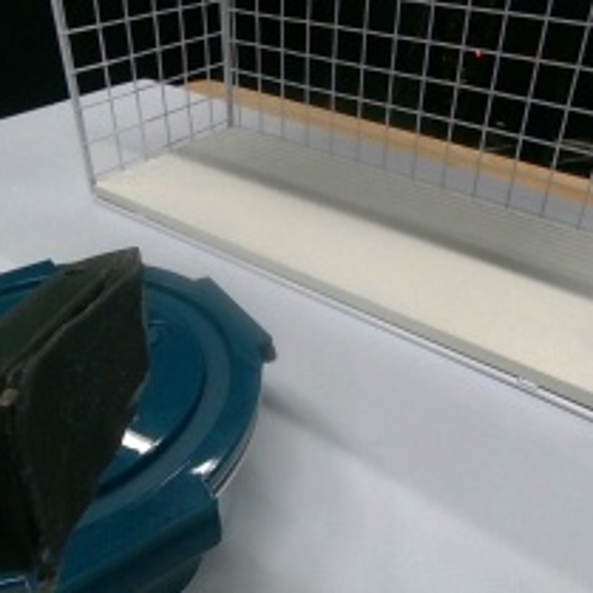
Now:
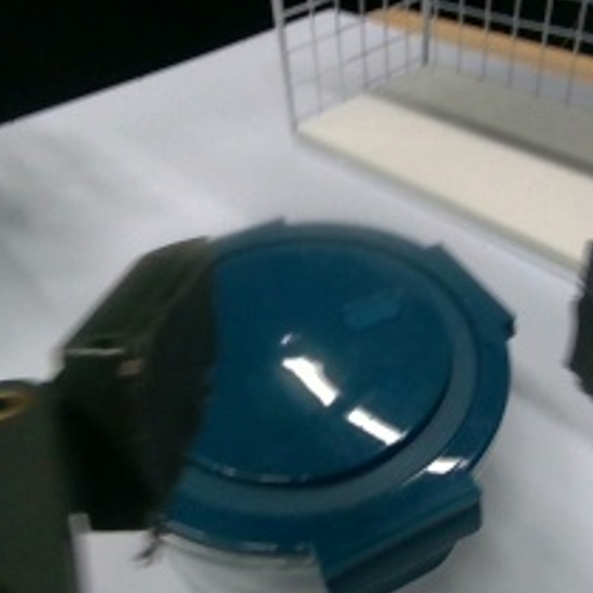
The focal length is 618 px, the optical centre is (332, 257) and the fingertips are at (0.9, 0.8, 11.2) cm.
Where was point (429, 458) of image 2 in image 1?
[175, 468]
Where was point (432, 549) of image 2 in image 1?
[180, 561]
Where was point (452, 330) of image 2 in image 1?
[208, 351]
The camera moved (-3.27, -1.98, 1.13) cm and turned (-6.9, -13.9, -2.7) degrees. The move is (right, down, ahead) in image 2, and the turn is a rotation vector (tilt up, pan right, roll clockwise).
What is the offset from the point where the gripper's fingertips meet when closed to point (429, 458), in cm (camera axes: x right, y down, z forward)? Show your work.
Same point in image 1: (175, 468)
Lens distortion: small
Without the rotation = (175, 468) rotated by (6.9, 13.9, 2.7) degrees = (323, 379)
Parallax in x = 323 - 429 = -106 px
Pixels from centre = 323 - 332 = -9 px
Depth = (focal length * move right - pixels from centre * move ahead) / parallax = (618 * (-3.27) - (-9) * 1.13) / (-106) = (-2020.86 - (-10.17)) / (-106) = -2010.69 / (-106) = 19.0 cm
Right of the camera = (x - centre x) * depth / focal length = (429 - 332) * 19.0 / 618 = 3.0 cm
Down from the camera = (y - centre y) * depth / focal length = (458 - 257) * 19.0 / 618 = 6.2 cm
From the fingertips = (right, down, depth) - fingertips = (3.0, 6.2, 19.0) - (0.9, 0.8, 11.2) = (2.1, 5.4, 7.8) cm
Would the fingertips close on that exact spot? no
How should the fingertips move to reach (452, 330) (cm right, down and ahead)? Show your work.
Same point in image 1: (208, 351)
Lens distortion: small
Without the rotation = (208, 351) rotated by (6.9, 13.9, 2.7) degrees = (358, 272)
Parallax in x = 358 - 452 = -94 px
Pixels from centre = 358 - 332 = 26 px
Depth = (focal length * move right - pixels from centre * move ahead) / parallax = (618 * (-3.27) - 26 * 1.13) / (-94) = (-2020.86 - 29.38) / (-94) = -2050.24 / (-94) = 21.8 cm
Right of the camera = (x - centre x) * depth / focal length = (452 - 332) * 21.8 / 618 = 4.2 cm
Down from the camera = (y - centre y) * depth / focal length = (330 - 257) * 21.8 / 618 = 2.6 cm
From the fingertips = (right, down, depth) - fingertips = (4.2, 2.6, 21.8) - (0.9, 0.8, 11.2) = (3.3, 1.8, 10.6) cm
Would the fingertips close on that exact spot? no
